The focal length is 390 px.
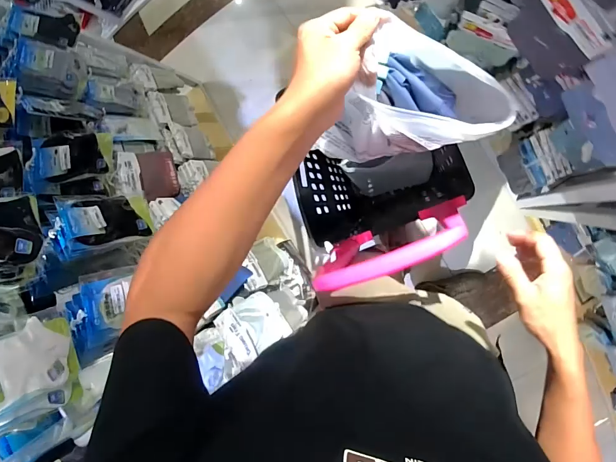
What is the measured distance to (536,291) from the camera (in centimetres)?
35.3

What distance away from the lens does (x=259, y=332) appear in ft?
2.844

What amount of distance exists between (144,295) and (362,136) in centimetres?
34.1

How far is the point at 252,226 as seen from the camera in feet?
1.098

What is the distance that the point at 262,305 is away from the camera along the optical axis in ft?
2.981

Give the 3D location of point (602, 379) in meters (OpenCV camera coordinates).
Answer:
(1.267, 0.636, 1.218)

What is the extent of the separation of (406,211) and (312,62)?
126.5 cm

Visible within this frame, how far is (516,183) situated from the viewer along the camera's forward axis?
0.982 meters

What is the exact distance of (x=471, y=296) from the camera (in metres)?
1.291

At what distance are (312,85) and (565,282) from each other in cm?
33.0

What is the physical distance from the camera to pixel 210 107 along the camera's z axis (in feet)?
5.710

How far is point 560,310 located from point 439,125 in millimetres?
256

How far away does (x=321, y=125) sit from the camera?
1.071 ft

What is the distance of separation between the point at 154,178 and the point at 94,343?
49.4 centimetres

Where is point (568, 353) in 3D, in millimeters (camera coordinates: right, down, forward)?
(273, 128, 325)

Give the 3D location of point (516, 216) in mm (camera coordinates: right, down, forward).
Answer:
(812, -72, 1358)

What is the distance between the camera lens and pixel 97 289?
559 mm
